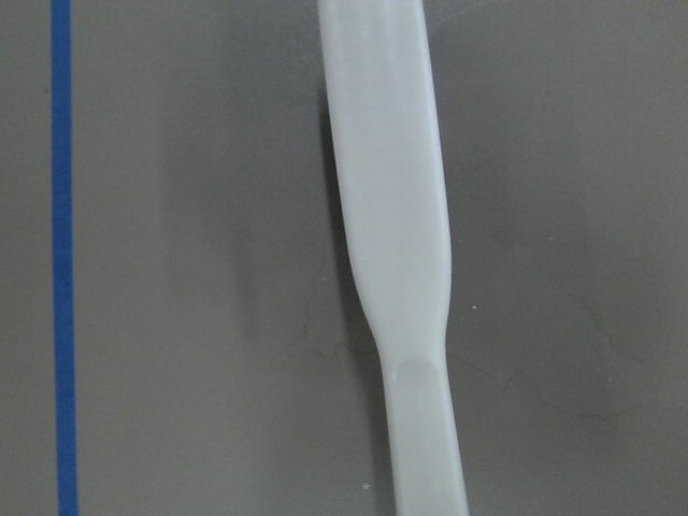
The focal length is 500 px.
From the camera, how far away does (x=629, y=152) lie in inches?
9.06

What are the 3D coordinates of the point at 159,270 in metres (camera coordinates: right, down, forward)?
(-0.090, 0.007, 0.240)

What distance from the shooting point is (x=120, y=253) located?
24.0 cm

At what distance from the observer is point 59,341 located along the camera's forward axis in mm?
242

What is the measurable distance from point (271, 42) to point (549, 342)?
0.634 ft

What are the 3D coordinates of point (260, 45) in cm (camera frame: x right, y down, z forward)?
(-4.0, -10.0, 23.6)

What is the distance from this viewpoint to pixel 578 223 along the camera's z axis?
0.232 metres

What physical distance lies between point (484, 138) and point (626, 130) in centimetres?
6.5

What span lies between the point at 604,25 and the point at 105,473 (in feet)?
1.047

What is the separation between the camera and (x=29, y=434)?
0.797 feet

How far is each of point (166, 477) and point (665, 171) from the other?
27.8cm

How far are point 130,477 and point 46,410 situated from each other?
5.3 centimetres

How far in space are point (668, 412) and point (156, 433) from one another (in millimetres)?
243

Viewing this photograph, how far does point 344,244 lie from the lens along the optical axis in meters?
0.237

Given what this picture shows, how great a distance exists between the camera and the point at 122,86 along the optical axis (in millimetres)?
239

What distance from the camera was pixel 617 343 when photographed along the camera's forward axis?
232 millimetres

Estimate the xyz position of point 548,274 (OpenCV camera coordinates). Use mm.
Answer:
(95, 9, 233)

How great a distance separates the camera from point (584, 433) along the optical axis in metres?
0.233
